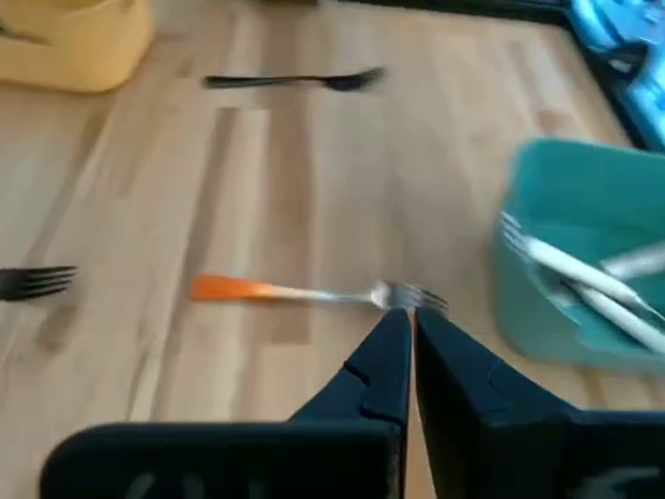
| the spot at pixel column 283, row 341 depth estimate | 28.9 centimeters |
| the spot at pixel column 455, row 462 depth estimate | 6.9 centimeters |
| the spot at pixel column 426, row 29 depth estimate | 53.0 centimeters |
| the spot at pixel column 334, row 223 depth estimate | 34.7 centimeters |
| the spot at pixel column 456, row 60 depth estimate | 49.7 centimeters |
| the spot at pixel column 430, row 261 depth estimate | 33.3 centimeters |
